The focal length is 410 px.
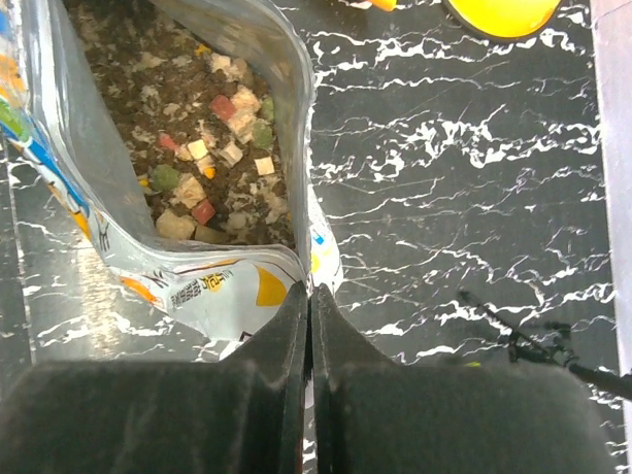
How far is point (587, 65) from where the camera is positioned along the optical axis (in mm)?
545

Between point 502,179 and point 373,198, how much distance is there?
0.585 feet

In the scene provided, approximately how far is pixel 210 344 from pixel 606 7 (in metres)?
0.65

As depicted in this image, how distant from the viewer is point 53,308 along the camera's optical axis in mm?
369

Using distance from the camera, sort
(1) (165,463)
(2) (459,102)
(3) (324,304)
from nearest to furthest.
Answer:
(1) (165,463)
(3) (324,304)
(2) (459,102)

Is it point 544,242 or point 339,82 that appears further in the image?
point 544,242

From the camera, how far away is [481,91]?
0.50m

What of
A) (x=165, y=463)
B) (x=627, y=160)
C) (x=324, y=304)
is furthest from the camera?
(x=627, y=160)

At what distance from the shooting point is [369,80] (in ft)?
1.50

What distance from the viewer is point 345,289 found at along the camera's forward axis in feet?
1.47

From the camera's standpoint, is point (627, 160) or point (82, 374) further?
point (627, 160)

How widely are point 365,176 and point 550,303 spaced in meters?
0.30

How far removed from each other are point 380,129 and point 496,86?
0.565 ft

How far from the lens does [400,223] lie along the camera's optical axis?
0.47 metres

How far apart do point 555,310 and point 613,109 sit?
28.1cm

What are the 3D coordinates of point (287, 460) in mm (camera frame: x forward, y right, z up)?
(63, -5, -35)

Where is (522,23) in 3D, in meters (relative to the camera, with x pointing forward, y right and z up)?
(0.492, 0.253, 0.263)

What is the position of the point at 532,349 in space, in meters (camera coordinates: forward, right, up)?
(0.468, 0.253, -0.132)

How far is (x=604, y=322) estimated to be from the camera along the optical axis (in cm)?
55.4

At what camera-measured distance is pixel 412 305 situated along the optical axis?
1.546ft

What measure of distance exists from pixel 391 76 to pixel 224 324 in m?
0.38

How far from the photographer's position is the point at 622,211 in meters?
0.54
